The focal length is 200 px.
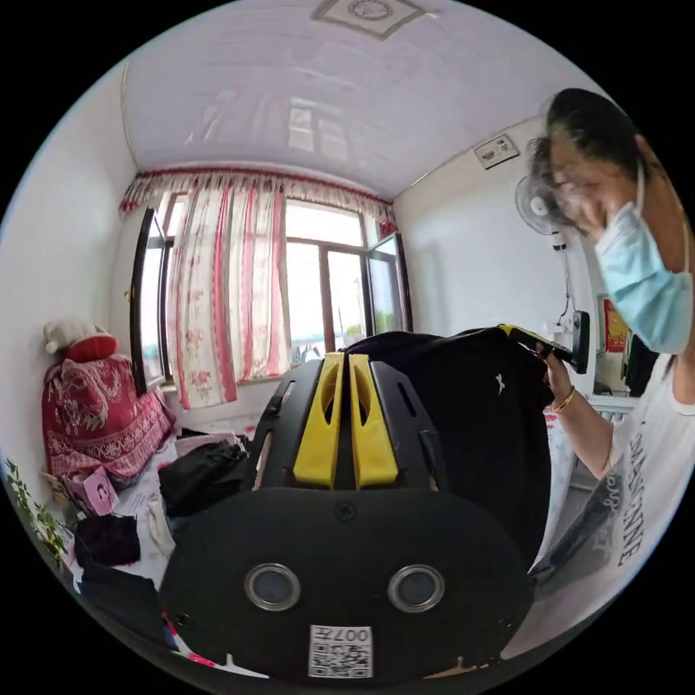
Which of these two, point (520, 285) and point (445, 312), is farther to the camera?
point (445, 312)

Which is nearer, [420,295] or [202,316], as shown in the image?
[202,316]

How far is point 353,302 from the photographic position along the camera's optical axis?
2.767 metres

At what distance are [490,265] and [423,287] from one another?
89.1 centimetres

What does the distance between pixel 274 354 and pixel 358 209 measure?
218.6cm

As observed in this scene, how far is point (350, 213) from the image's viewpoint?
266.0 centimetres

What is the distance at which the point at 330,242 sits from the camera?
250.0cm

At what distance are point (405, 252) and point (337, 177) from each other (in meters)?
1.381

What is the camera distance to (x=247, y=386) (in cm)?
180.6

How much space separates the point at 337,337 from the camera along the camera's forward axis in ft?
8.582

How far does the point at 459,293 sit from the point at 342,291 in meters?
1.476

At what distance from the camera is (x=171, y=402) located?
4.666ft

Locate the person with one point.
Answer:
(637, 449)

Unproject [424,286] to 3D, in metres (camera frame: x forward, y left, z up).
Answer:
(2.384, -0.933, 0.858)

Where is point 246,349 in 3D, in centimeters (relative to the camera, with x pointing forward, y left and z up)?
(183.7, 100.8, 5.4)

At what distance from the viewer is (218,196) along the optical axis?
1.473m

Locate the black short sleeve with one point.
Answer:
(484, 434)

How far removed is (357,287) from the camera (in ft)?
9.179

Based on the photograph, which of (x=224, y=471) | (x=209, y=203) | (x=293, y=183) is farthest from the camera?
(x=293, y=183)
